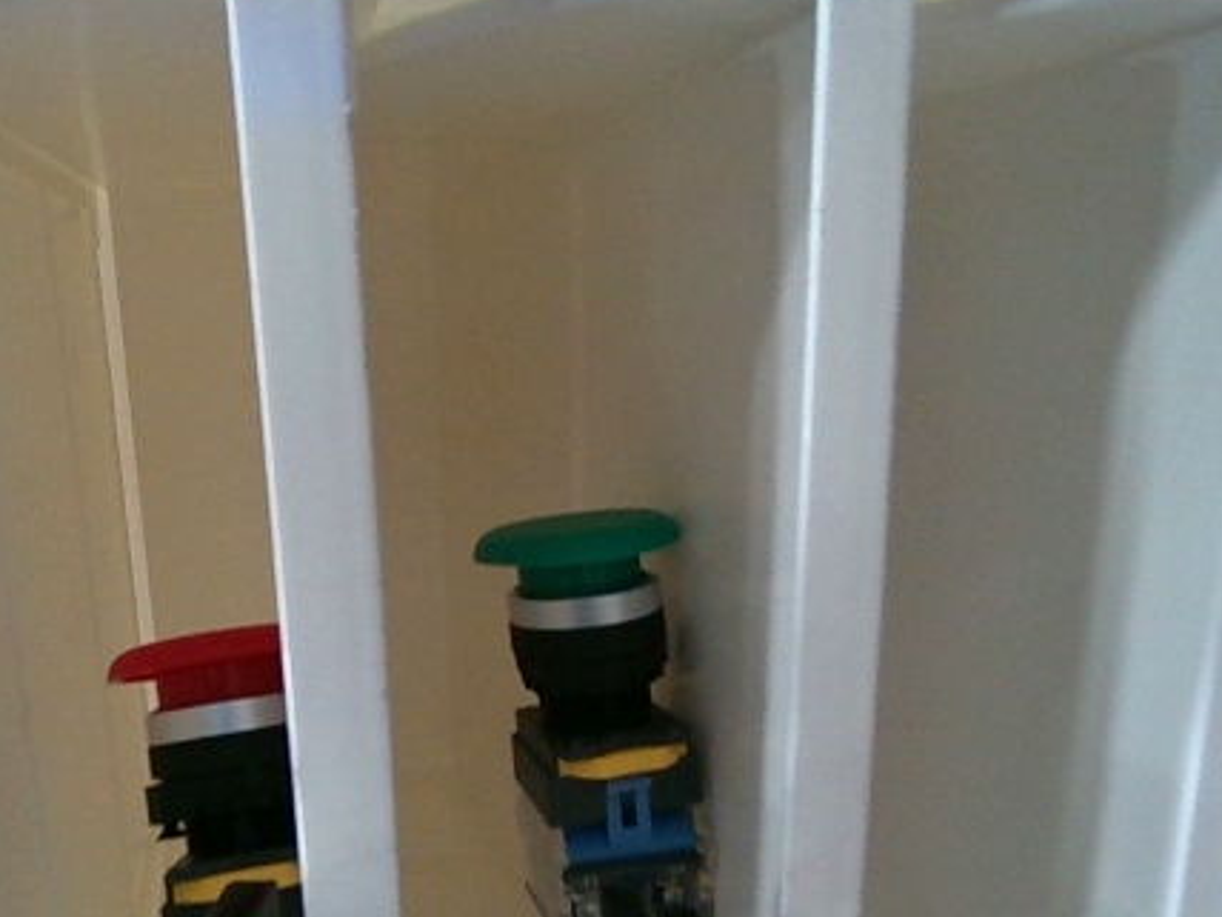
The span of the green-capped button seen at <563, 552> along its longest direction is 1.3 inches.
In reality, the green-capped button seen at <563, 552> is 0.6 inches wide.
